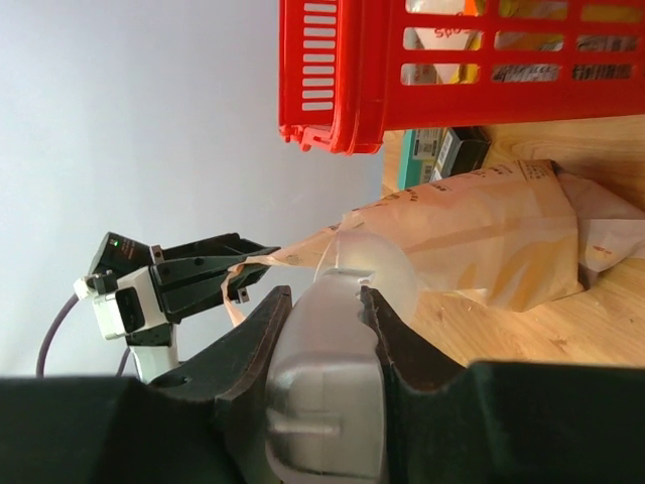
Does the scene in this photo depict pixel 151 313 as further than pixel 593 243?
Yes

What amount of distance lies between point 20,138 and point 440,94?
945 mm

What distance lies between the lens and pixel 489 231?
299 mm

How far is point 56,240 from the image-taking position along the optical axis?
36.84 inches

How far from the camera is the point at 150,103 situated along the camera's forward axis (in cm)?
88.6

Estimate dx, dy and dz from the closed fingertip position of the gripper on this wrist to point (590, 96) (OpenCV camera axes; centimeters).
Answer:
(15.5, -9.8, 8.9)

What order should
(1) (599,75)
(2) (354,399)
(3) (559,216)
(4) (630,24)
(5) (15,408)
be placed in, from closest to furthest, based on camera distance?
(5) (15,408), (2) (354,399), (4) (630,24), (1) (599,75), (3) (559,216)

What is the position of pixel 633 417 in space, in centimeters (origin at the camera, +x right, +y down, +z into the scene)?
(2.3, 1.3, 3.1)

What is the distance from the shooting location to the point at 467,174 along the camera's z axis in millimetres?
330

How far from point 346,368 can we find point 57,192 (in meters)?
1.007

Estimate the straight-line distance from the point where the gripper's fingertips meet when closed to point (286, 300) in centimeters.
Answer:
1.8

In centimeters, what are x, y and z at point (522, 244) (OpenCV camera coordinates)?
(14.4, 0.2, 31.0)

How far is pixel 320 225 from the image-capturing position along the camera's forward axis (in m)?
1.015

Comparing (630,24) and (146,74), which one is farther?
(146,74)

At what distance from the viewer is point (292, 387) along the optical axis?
0.083m

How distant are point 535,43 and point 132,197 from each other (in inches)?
34.71

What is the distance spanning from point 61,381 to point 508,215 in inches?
12.34

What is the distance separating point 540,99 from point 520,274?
0.135 metres

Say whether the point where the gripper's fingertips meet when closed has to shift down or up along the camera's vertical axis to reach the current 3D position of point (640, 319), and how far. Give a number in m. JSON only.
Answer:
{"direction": "down", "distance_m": 0.040}

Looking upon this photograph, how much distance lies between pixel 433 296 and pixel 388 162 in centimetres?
33.7

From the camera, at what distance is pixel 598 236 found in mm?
320

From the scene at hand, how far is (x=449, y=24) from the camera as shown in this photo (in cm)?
20.2

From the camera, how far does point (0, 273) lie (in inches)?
36.96

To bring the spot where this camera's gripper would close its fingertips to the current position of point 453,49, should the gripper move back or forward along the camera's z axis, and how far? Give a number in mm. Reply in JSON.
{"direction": "forward", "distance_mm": 60}

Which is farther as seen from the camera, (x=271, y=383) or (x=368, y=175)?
(x=368, y=175)

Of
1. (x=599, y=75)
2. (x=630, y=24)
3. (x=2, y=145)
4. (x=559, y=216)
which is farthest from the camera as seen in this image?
(x=2, y=145)

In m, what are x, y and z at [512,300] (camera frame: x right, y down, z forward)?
(0.145, 0.045, 0.329)
